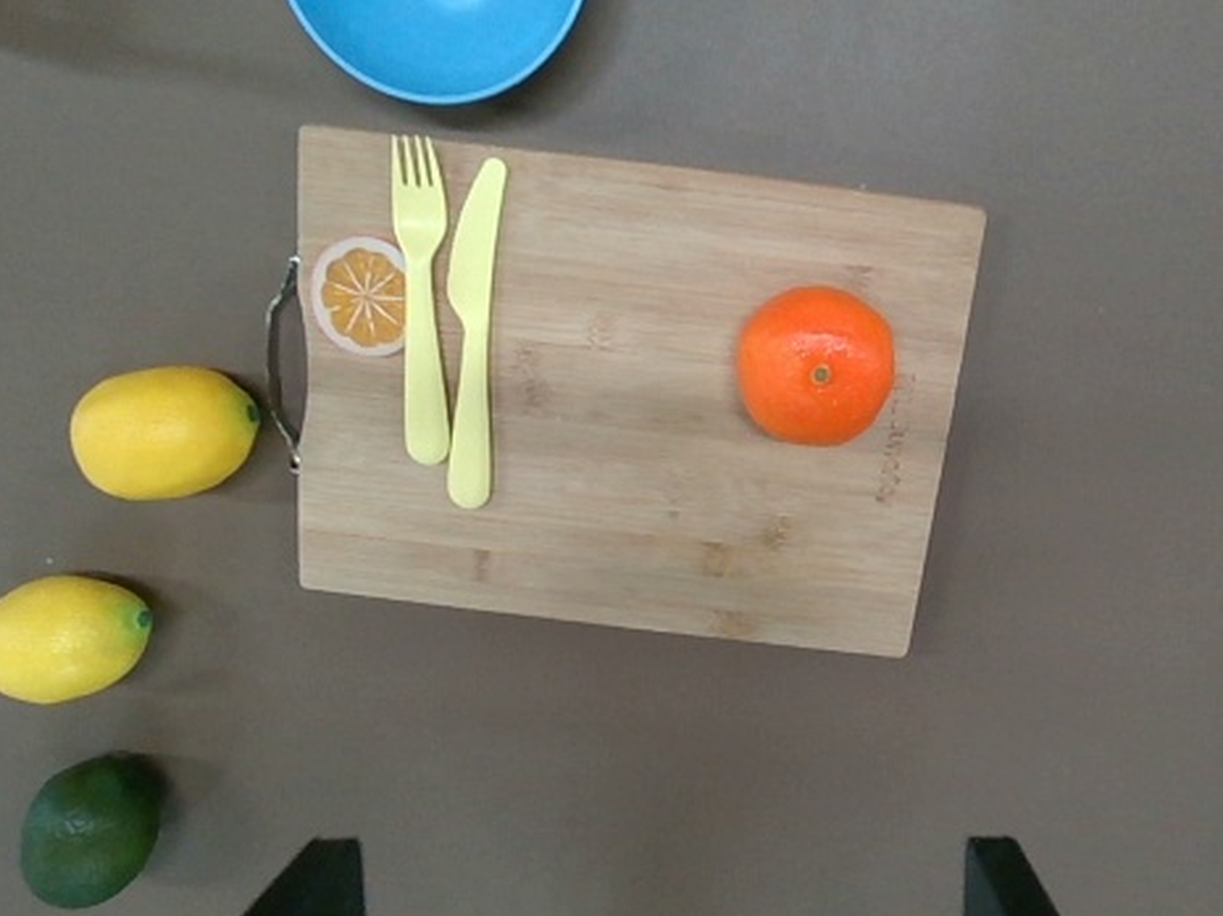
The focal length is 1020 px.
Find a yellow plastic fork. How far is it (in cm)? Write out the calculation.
Position in the image: (416, 180)
Edge pixels: (418, 137), (422, 461)
Apparent span = √((422 - 418)² + (461 - 137)²) = 324 px
Physical span ≈ 15.7 cm
Depth = focal length × physical span / apparent span = 1020 × 15.7 / 324 = 49.4 cm
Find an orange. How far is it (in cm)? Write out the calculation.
Position in the image: (814, 356)
Edge pixels: (815, 285), (815, 443)
Apparent span = 443 - 285 = 158 px
Physical span ≈ 7.2 cm
Depth = focal length × physical span / apparent span = 1020 × 7.2 / 158 = 46.5 cm
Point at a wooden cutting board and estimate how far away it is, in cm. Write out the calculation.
Position in the image: (645, 509)
Edge pixels: (308, 356), (946, 432)
Apparent span = √((946 - 308)² + (432 - 356)²) = 643 px
Physical span ≈ 32.3 cm
Depth = focal length × physical span / apparent span = 1020 × 32.3 / 643 = 51.2 cm
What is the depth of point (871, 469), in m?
0.52
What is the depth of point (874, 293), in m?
0.50
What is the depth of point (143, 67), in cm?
48.2
